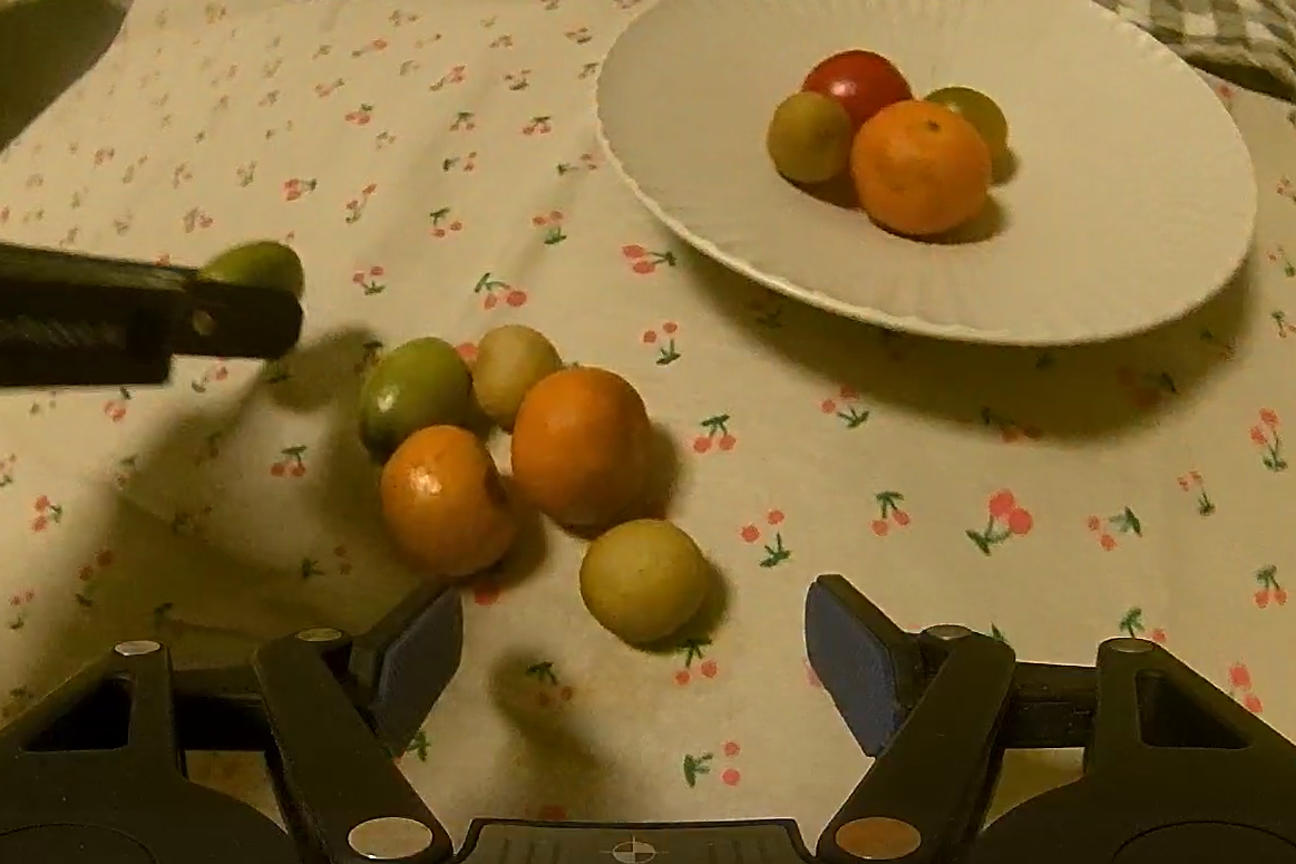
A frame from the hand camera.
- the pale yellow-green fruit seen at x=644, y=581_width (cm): 3
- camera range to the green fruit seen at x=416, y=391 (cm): 21
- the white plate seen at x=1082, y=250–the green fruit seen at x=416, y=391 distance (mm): 193
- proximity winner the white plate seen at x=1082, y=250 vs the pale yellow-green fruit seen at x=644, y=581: pale yellow-green fruit
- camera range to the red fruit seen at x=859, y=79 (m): 0.25
